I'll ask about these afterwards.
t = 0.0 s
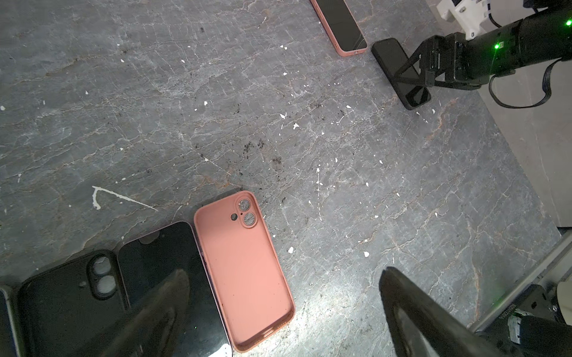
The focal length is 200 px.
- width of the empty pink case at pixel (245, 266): 0.08 metres
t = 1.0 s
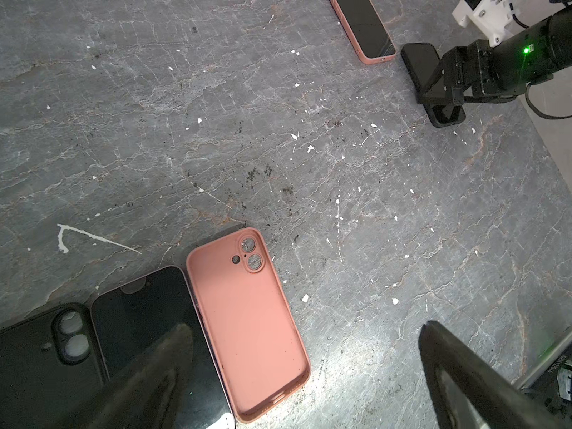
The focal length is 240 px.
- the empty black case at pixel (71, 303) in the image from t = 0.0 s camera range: 0.18 metres
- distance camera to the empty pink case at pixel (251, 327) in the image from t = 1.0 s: 0.23 metres
